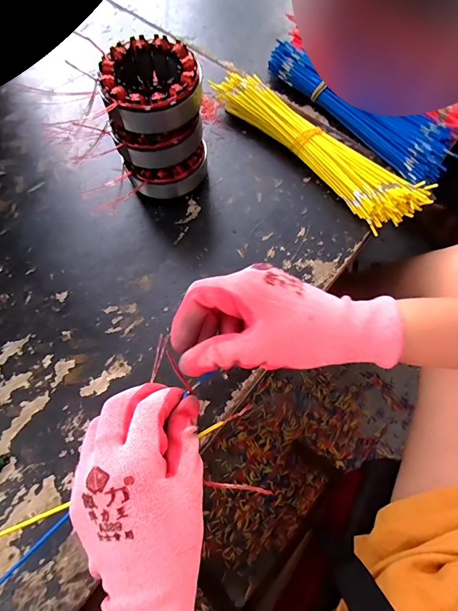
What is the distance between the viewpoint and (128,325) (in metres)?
0.337

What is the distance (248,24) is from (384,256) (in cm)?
76.6

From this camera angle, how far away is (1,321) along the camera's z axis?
340 millimetres

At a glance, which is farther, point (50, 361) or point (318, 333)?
point (50, 361)

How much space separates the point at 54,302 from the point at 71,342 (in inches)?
1.83

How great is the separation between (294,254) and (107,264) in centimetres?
19.1

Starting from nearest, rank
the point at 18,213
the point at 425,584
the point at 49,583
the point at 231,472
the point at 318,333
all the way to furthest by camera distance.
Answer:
the point at 318,333
the point at 49,583
the point at 425,584
the point at 18,213
the point at 231,472

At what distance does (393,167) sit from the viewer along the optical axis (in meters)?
0.407

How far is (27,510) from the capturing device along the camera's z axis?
27.6 centimetres

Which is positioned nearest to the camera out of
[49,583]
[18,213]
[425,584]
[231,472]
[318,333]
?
[318,333]

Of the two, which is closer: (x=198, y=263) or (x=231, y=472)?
(x=198, y=263)

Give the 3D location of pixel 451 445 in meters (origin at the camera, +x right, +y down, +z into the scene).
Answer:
(0.220, 0.138, 0.354)

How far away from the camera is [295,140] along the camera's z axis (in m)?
0.395

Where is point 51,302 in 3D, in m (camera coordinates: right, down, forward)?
(-0.172, -0.003, 0.346)

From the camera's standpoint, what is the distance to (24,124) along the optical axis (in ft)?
1.420

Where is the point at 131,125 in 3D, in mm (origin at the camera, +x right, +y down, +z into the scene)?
(-84, -154, 307)

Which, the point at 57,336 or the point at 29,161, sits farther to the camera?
the point at 29,161

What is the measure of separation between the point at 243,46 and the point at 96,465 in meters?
0.540

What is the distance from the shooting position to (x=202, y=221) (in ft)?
1.256

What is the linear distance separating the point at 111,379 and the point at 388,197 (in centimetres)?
32.4

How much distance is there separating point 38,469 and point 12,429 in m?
0.042

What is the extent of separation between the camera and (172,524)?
199 mm

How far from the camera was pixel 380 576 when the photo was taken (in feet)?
1.046
